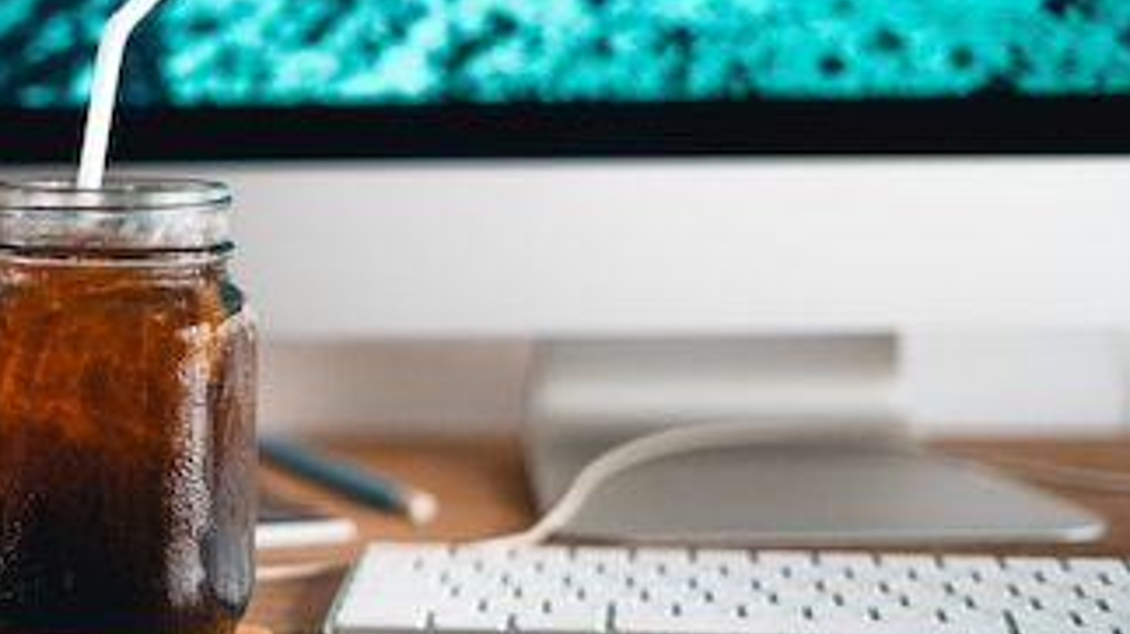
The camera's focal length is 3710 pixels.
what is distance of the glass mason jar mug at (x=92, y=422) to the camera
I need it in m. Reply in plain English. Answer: The camera sees the glass mason jar mug at (x=92, y=422) at a depth of 1.011 m.
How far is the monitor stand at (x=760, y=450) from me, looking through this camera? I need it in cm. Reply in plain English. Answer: The depth of the monitor stand at (x=760, y=450) is 127.9 cm.
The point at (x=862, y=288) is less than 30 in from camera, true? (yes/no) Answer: no
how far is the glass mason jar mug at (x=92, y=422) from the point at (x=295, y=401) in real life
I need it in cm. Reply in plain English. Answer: As the crow flies, the point at (x=295, y=401) to the glass mason jar mug at (x=92, y=422) is 44.8 cm.
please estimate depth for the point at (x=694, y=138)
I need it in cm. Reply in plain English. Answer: The distance from the camera to the point at (x=694, y=138) is 120.5 cm.
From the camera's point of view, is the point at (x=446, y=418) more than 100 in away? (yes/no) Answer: no
